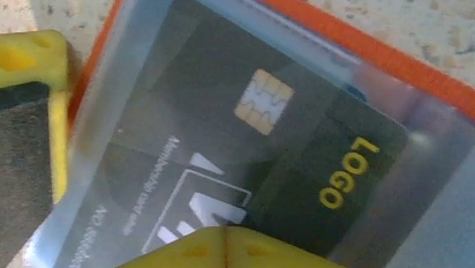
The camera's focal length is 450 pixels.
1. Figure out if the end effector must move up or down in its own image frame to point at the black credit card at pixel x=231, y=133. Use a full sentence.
In this camera frame, the fingers aim at the black credit card at pixel x=231, y=133 once they move up.
